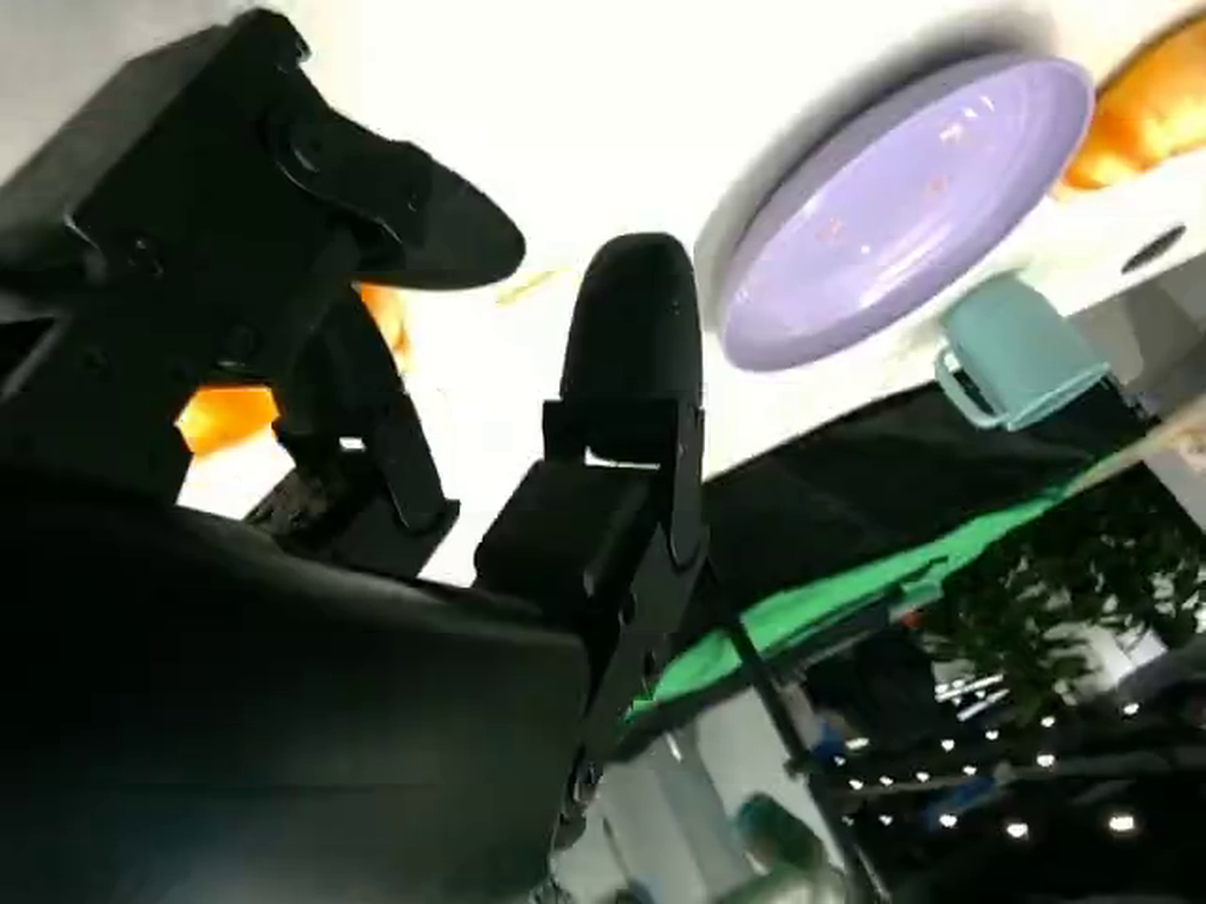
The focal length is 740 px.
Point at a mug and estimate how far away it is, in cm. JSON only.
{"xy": [1009, 358], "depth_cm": 52.3}
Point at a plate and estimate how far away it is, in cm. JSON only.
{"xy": [905, 198], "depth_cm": 36.9}
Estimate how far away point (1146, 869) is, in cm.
424.0
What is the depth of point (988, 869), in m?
4.71
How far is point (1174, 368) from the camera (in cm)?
186.9
